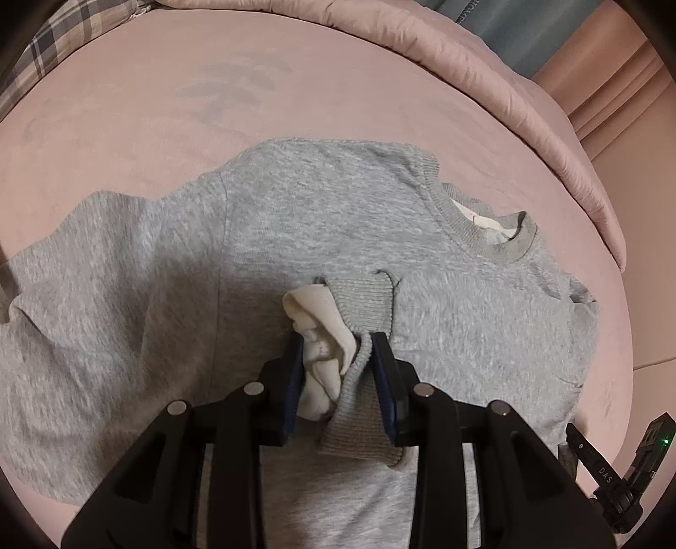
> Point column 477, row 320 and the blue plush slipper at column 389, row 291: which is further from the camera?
blue plush slipper not found
